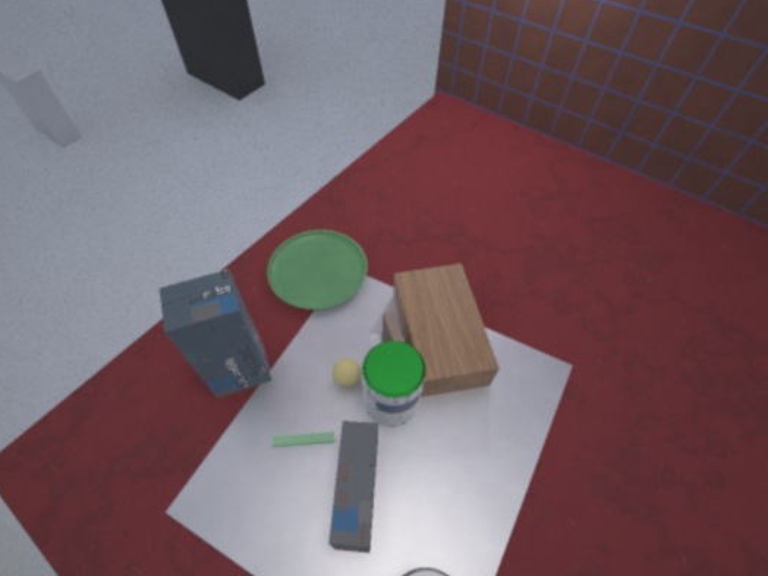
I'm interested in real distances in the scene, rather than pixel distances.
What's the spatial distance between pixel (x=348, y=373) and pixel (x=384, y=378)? approx. 9.6cm
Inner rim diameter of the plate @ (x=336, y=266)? approx. 15.4cm
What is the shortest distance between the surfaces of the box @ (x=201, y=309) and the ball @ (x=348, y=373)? approx. 8.7cm
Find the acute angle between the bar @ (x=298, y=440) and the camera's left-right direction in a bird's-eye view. approx. 6°
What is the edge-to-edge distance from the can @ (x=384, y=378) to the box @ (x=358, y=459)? approx. 2.2cm
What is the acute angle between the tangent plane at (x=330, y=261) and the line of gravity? approx. 90°
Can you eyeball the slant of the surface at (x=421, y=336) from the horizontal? approx. 1°
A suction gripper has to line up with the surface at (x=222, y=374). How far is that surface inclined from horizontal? approx. 90°
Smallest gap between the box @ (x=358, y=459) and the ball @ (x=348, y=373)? approx. 6.8cm
